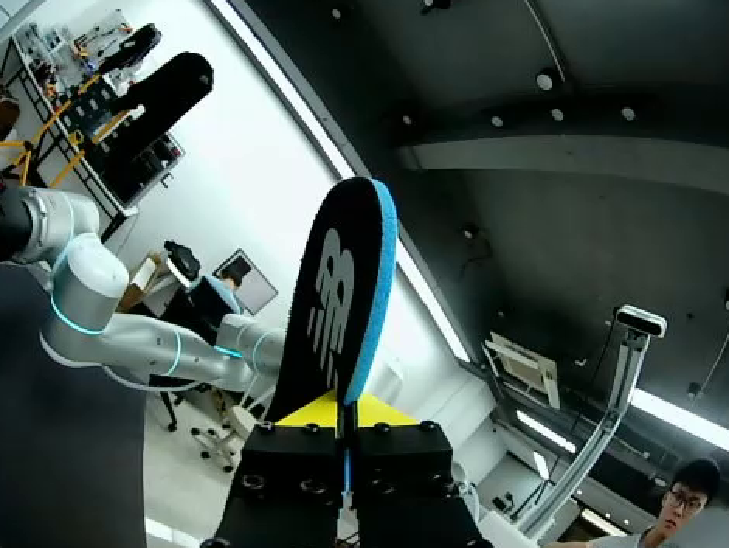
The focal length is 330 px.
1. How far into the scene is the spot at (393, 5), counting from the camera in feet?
6.8 feet.
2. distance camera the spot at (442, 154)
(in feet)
8.6 feet.
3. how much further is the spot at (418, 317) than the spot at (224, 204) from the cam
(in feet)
4.5 feet.
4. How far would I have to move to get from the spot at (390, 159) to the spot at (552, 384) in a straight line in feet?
9.7 feet.
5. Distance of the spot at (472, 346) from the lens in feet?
14.3 feet.
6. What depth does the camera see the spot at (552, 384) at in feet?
9.8 feet.
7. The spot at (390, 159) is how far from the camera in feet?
10.6 feet.
